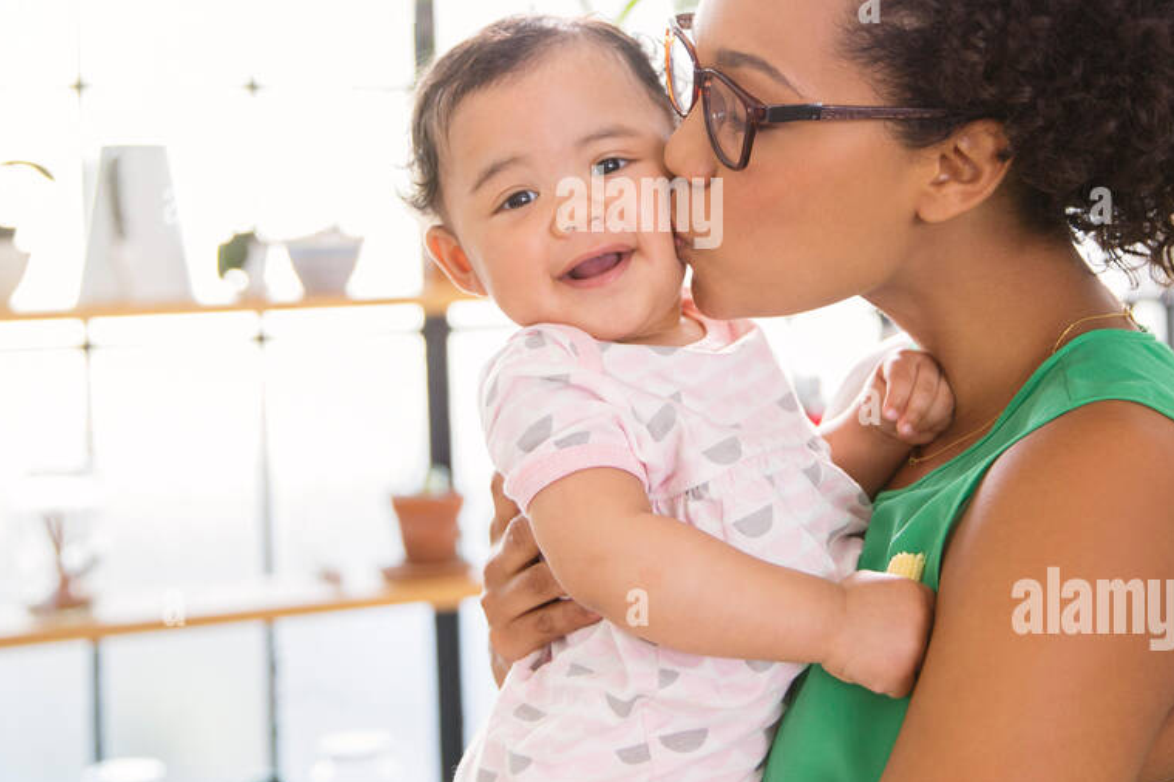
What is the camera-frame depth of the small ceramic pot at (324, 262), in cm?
292.6
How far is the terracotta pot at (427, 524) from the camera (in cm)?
303.5
